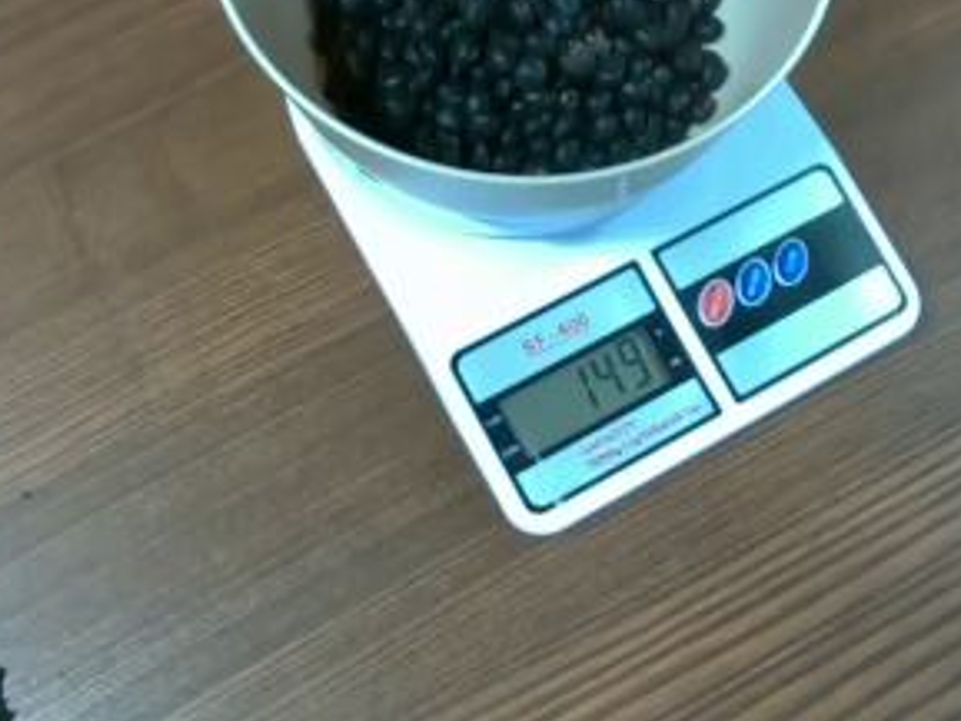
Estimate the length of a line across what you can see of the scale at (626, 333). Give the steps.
Physical size ≈ 14.9 cm
Edge pixels: (406, 331), (806, 113)
Size in pixels = √((806 − 406)² + (331 − 113)²) = 456 px
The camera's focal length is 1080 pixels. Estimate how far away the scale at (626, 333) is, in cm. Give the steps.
Distance = focal length × physical size ÷ size in pixels = 1080 × 14.9 ÷ 456 = 35.3 cm
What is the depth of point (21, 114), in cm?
36.7
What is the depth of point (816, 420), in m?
0.352
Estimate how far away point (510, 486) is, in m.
0.324
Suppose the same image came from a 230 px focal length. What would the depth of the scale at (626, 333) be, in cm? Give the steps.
Distance = focal length × physical size ÷ size in pixels = 230 × 14.9 ÷ 456 = 7.5 cm
